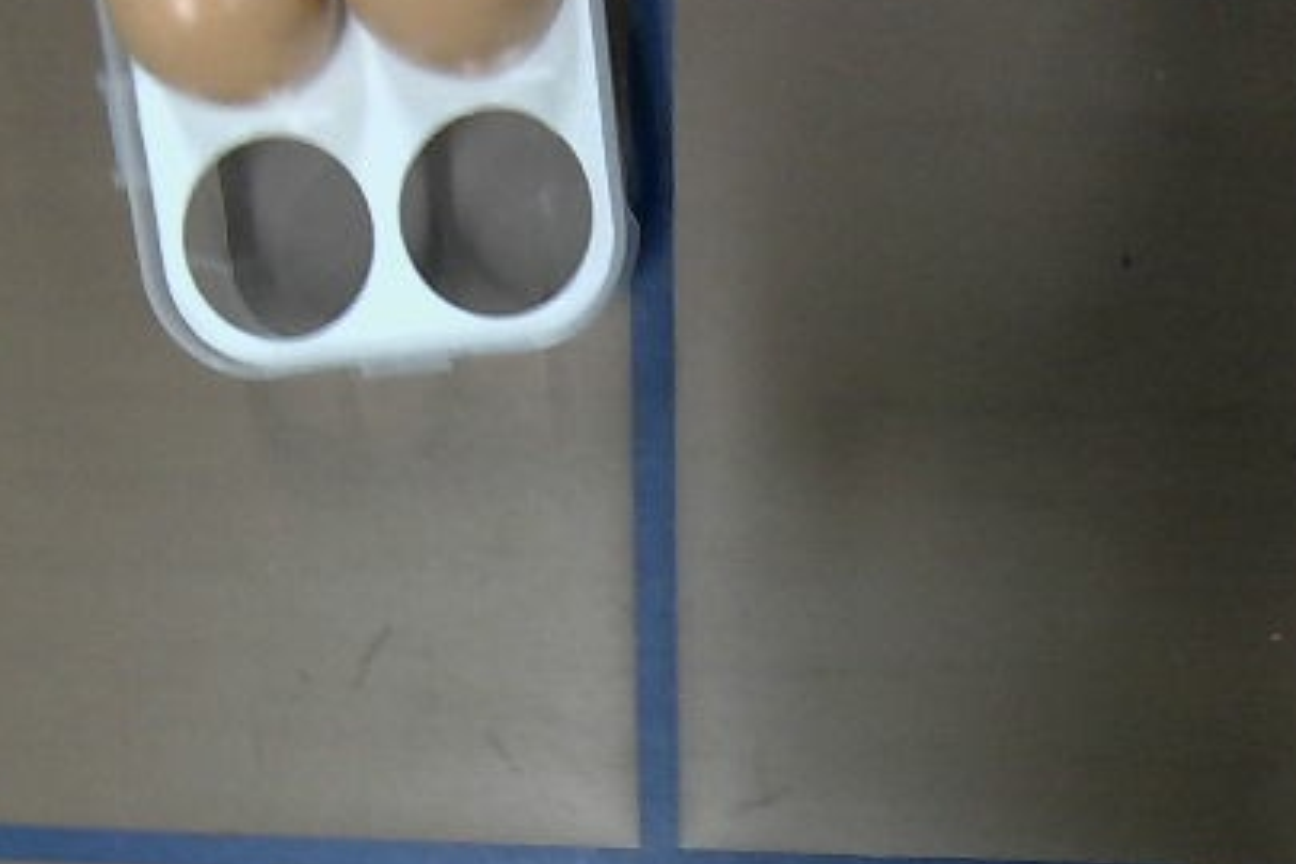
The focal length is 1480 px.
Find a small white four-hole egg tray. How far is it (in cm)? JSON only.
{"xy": [369, 107], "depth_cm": 29.8}
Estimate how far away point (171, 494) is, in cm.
35.2
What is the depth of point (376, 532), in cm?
34.8
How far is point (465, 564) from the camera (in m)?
0.348
